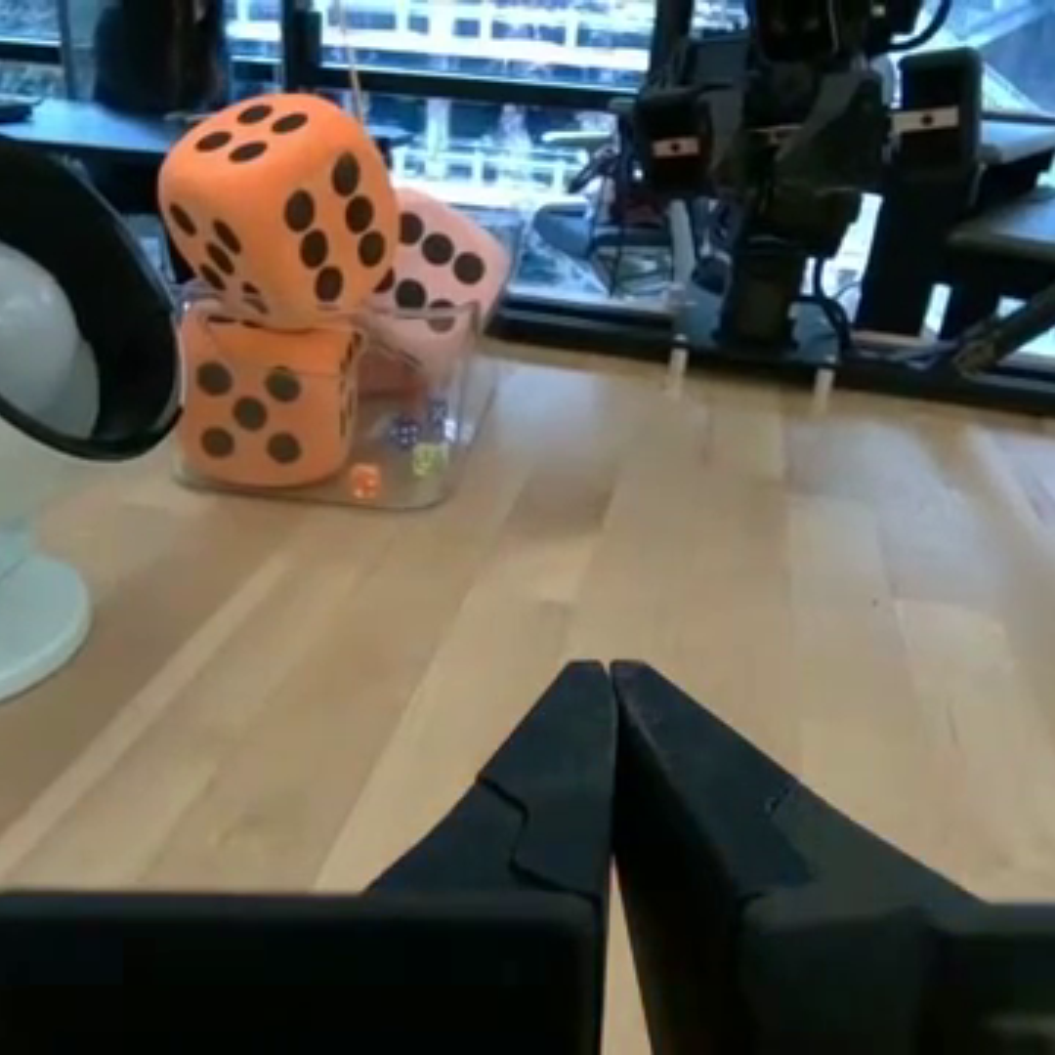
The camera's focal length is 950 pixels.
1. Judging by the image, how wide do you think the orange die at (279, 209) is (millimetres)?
113mm
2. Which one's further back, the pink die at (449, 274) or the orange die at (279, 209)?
The pink die
